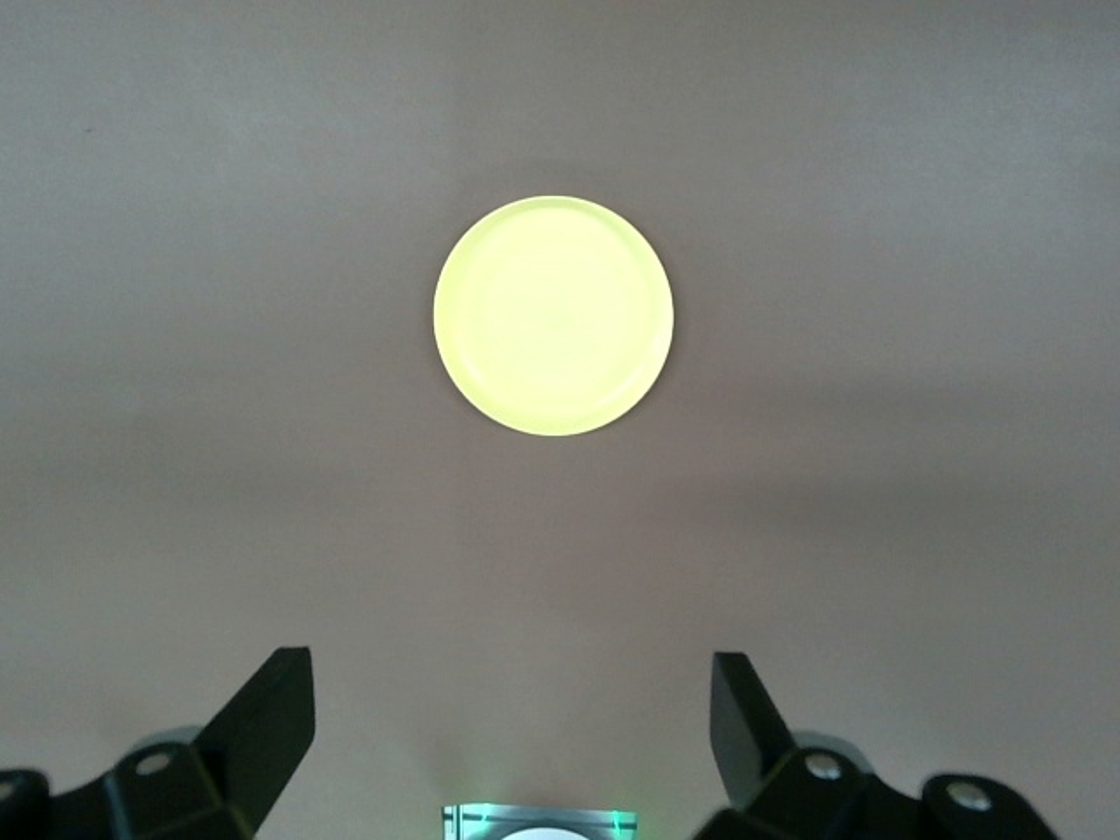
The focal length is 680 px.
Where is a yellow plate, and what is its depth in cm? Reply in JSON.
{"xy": [553, 301], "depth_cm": 53.3}
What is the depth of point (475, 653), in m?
0.626
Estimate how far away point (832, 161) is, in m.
0.500
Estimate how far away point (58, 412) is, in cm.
57.0
